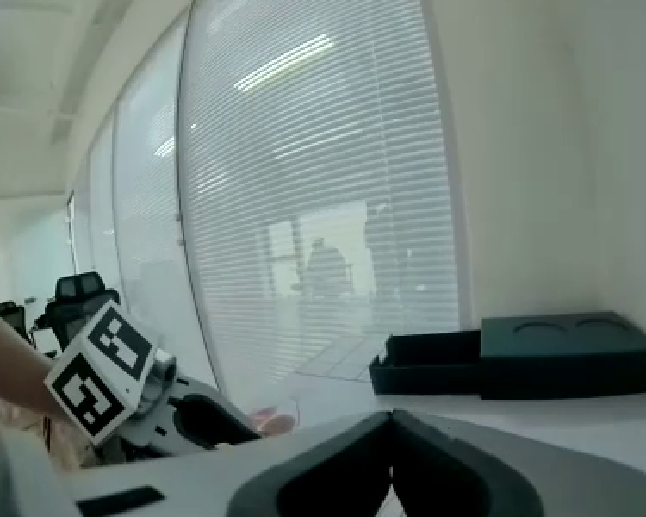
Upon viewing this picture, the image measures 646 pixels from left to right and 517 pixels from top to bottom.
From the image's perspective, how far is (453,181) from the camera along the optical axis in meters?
0.490

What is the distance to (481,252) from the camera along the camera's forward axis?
0.463 metres

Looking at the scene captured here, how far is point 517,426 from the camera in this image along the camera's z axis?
0.200 meters

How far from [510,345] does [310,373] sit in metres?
0.362

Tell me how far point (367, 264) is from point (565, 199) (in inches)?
18.21

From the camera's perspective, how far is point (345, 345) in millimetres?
585

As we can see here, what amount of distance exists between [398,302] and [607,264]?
0.455m

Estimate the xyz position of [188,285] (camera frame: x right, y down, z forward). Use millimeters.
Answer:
(-583, 104, 1119)

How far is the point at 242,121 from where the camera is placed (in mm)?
849

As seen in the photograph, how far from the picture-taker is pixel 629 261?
0.216 meters

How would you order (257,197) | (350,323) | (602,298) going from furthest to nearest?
(257,197) → (350,323) → (602,298)

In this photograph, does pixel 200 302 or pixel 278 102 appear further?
pixel 200 302

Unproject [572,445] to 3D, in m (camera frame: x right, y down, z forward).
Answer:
(0.235, 0.185, 0.139)

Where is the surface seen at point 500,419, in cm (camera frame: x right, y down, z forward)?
(20.0, 19.0, 22.2)

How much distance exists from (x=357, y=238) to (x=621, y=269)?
0.556 meters

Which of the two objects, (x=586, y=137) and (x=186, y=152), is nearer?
(x=586, y=137)

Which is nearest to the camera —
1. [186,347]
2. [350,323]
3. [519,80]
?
[519,80]

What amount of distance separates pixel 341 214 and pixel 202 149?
2.242ft

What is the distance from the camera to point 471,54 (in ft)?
1.409

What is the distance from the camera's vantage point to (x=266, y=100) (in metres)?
0.783

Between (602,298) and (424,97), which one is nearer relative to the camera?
(602,298)

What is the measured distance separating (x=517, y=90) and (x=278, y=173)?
25.20 inches

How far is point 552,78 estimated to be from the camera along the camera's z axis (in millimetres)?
339
